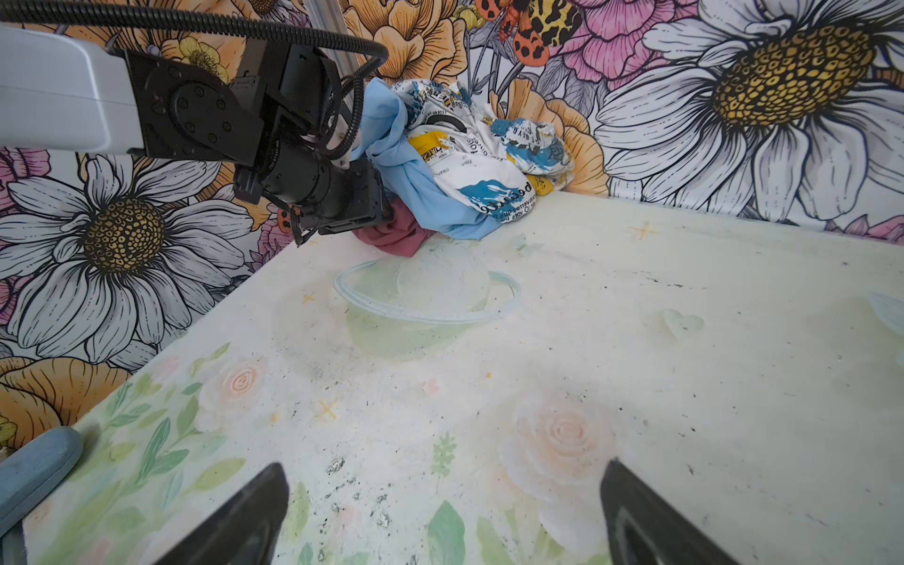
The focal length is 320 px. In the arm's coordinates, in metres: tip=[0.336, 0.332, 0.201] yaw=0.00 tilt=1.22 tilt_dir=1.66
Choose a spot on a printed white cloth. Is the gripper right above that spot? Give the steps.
Printed white cloth: pixel (479, 146)
Going straight down, the gripper lands at: (503, 554)
Gap right in the picture ≈ 0.035 m (as if seen from straight overhead; perspective puts the point's pixel left of the landing spot)
Gap up in the picture ≈ 0.408 m
Picture right, in the arm's axes = (cos(yaw), sin(yaw)) = (cos(0.00), sin(0.00)) = (1.000, 0.000)
Picture up, in the arm's axes = (-sin(yaw), cos(yaw)) = (0.000, 1.000)
Move = gap right × picture right + gap up × picture up = 0.035 × (1.000, 0.000) + 0.408 × (0.000, 1.000) = (0.035, 0.408) m
New position = tip + move = (0.336, 0.332) + (0.035, 0.408) = (0.371, 0.740) m
Distance to move = √(0.035² + 0.408²) = 0.409 m
Lined up (within 0.02 m)? 0.409 ≥ 0.02, so no
